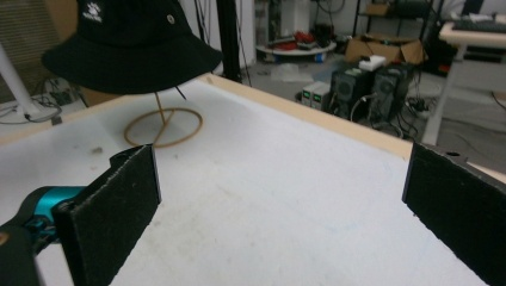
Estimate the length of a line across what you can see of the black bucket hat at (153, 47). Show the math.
Physical span ≈ 23.4 cm
Edges: (55, 47), (209, 47)
Apparent span = 209 - 55 = 154 px
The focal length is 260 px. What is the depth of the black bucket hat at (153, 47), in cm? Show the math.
Distance = focal length · physical span / apparent span = 260 · 23.4 / 154 = 39.5 cm
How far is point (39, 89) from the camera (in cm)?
213.5
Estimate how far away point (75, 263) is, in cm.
5.5
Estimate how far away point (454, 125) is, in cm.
168.2
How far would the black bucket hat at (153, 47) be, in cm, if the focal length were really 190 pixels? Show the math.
Distance = focal length · physical span / apparent span = 190 · 23.4 / 154 = 28.9 cm
